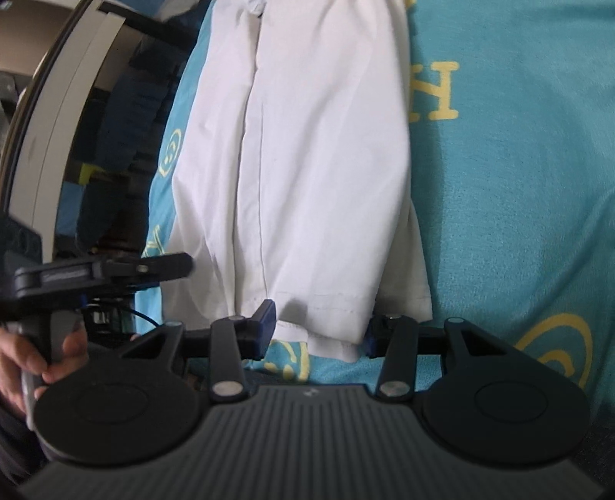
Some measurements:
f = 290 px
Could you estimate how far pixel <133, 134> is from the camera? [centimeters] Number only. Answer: 100.4
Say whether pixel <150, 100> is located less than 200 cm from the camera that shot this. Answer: yes
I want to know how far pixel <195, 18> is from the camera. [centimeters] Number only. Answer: 72.1
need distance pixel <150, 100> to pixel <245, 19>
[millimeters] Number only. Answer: 1049
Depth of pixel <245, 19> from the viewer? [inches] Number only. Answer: 11.2
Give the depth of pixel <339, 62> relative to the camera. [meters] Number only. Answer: 0.186
